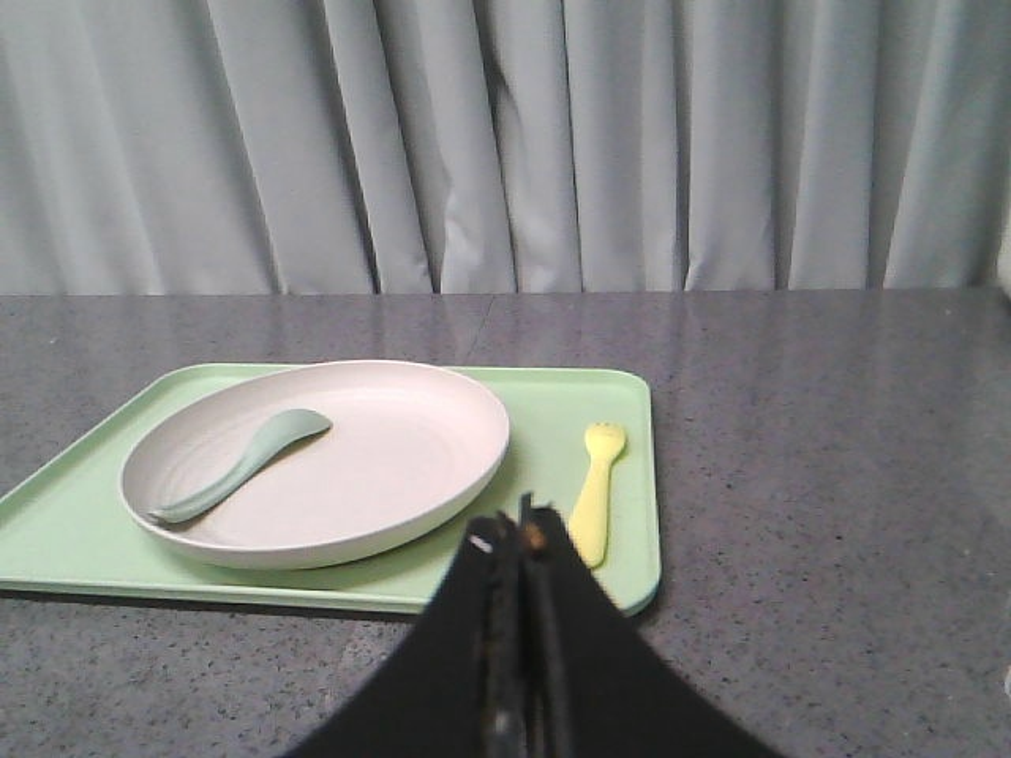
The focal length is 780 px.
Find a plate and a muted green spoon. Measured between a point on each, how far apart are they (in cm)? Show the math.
Plate: at (416, 442), depth: about 51.2 cm
Muted green spoon: at (281, 430), depth: about 50.9 cm
Gap in the image plane: about 8.8 cm
Depth gap = 51.2 - 50.9 = 0.3 cm
Distance = sqrt(gap in the image plane^2 + depth gap^2) = sqrt(8.8^2 + 0.3^2) = 8.8 cm
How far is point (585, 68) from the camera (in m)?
0.72
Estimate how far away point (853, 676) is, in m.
0.32
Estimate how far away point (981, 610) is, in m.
0.35
